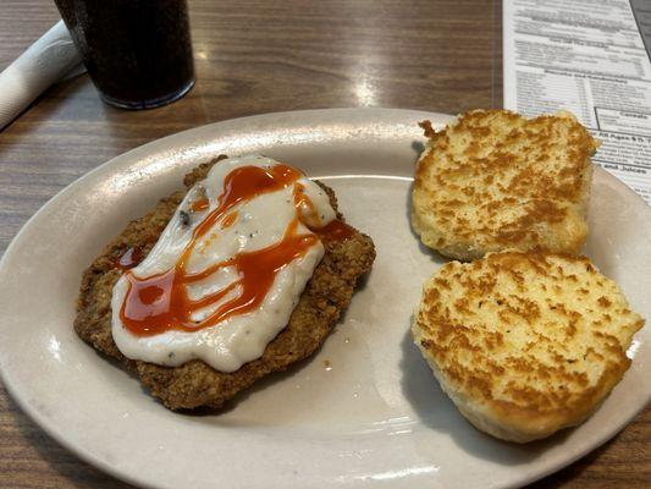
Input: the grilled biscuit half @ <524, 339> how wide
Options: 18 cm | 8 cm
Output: 8 cm
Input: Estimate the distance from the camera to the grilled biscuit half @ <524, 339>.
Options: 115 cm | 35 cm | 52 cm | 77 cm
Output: 35 cm
